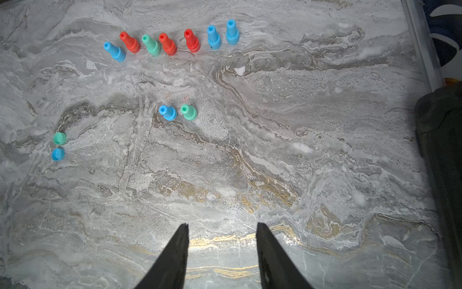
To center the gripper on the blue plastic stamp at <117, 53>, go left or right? From what I can see, left.
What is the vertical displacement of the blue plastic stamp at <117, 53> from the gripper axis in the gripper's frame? Just 9.0 cm up.
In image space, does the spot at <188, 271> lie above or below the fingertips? In the image, the spot at <188, 271> is below the fingertips.
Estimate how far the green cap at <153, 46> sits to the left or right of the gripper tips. Best guess: 15.1 cm to the left.
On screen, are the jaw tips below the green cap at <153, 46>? Yes.
